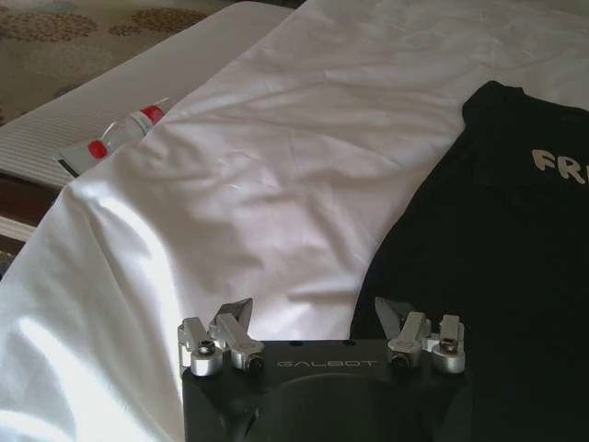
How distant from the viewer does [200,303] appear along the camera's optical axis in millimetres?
297

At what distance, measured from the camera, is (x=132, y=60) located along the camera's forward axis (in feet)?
3.366

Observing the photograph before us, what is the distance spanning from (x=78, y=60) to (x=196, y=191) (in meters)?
2.088

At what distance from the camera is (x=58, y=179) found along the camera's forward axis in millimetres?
643

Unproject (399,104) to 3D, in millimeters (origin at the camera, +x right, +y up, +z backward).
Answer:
(160, 187, -557)

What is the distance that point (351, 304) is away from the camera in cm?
30.6

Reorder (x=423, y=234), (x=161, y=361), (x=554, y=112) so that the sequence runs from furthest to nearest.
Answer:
1. (x=554, y=112)
2. (x=423, y=234)
3. (x=161, y=361)

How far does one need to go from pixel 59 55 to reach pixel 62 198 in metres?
2.161

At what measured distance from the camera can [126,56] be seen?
2.045 meters

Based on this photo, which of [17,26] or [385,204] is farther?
[17,26]

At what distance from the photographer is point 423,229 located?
0.365 meters

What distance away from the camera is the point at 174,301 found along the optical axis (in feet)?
0.958

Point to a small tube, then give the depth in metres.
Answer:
[111, 140], 0.668 metres

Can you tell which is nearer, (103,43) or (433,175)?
(433,175)

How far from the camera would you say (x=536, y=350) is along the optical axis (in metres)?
0.283

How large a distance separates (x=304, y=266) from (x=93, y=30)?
2.648 m

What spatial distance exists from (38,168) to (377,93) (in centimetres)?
61.9

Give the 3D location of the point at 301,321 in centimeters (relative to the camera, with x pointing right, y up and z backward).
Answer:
(0.4, -7.7, -29.1)
